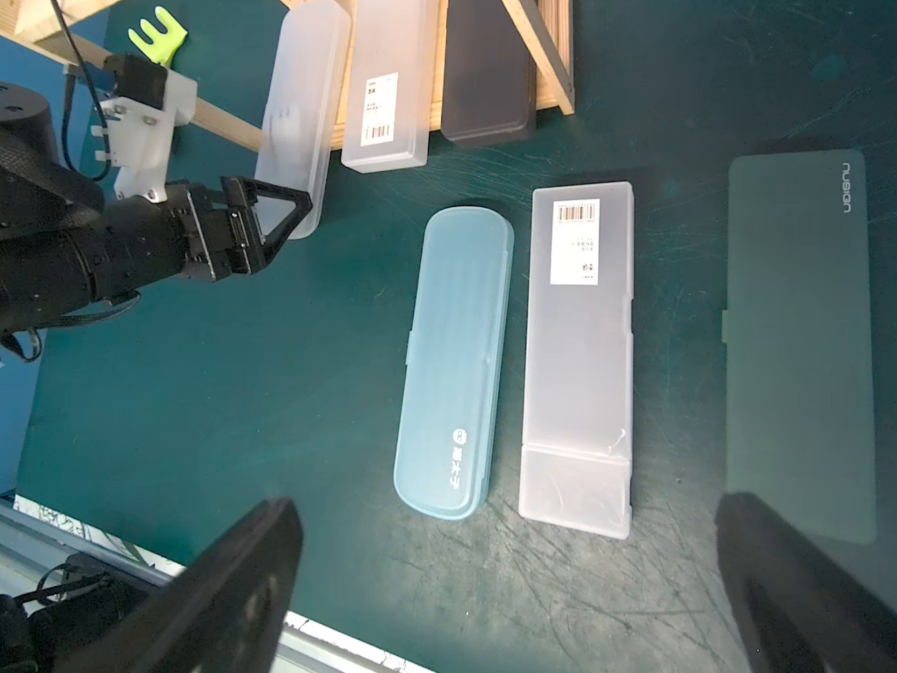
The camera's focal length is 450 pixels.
Quick one: is the frosted barcode case located at [575, 447] under 5 in wide?
Answer: yes
what is distance of the frosted barcode case located at [575, 447] to the camera
Answer: roughly 11.4 in
